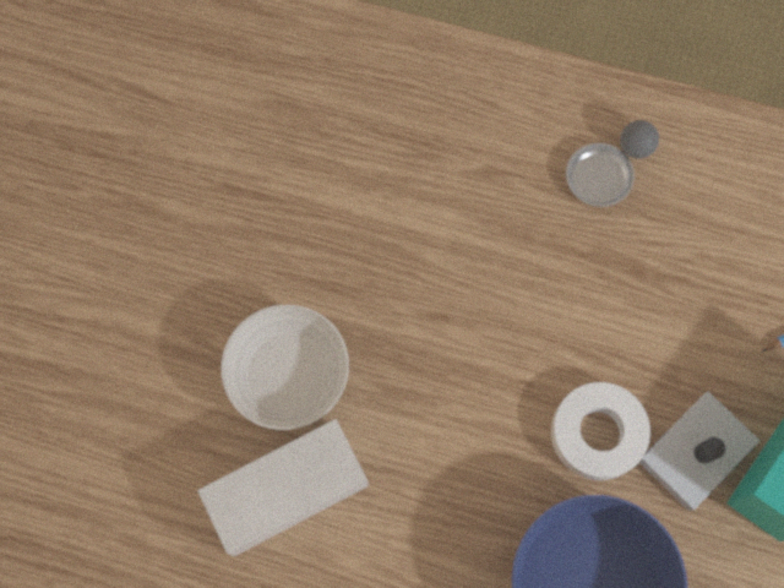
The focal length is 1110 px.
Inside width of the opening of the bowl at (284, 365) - 8.8 cm
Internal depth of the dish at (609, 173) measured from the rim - 0.8 cm
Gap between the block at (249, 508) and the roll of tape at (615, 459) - 13.8 cm
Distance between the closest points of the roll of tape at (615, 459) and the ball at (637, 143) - 18.1 cm
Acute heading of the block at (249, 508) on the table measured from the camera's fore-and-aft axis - 63°
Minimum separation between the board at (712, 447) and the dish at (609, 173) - 15.7 cm
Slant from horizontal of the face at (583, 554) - 0°
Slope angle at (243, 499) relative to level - 0°
